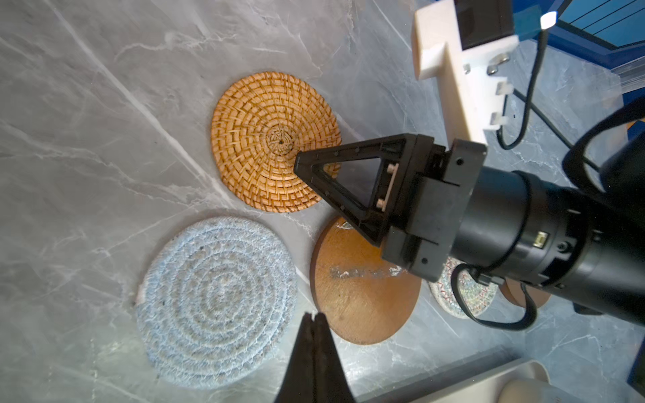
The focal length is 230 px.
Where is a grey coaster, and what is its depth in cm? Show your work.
Position in the image: (216, 298)
Opposite edges: (191, 226), (243, 376)
Apparent size = √((243 - 191)² + (376 - 226)²) = 159 px
Actual size ≈ 10.5 cm
Distance = focal length · actual size / apparent size = 230 · 10.5 / 159 = 15.2 cm
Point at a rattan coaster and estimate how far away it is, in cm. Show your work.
Position in the image: (274, 119)
Opposite edges: (249, 204), (295, 77)
Apparent size = √((295 - 249)² + (204 - 77)²) = 135 px
Actual size ≈ 10.6 cm
Distance = focal length · actual size / apparent size = 230 · 10.6 / 135 = 18.1 cm
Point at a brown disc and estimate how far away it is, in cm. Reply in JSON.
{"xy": [363, 291], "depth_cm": 19.1}
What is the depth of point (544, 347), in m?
0.290
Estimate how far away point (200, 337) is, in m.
0.152
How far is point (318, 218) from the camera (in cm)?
19.4
